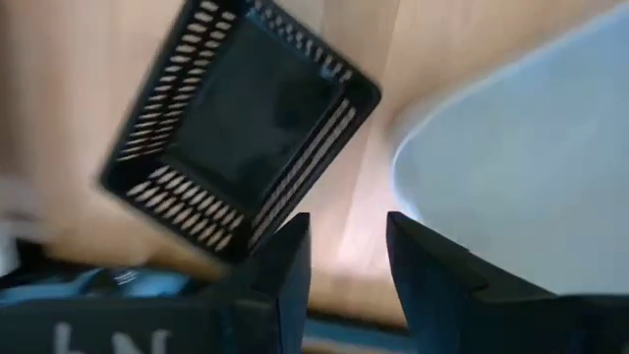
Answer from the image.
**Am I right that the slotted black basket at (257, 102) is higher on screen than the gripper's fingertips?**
yes

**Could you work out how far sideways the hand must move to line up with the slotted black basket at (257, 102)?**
left 5 centimeters

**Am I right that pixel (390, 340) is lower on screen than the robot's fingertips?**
yes

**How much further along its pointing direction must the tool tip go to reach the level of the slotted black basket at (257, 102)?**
13 centimeters

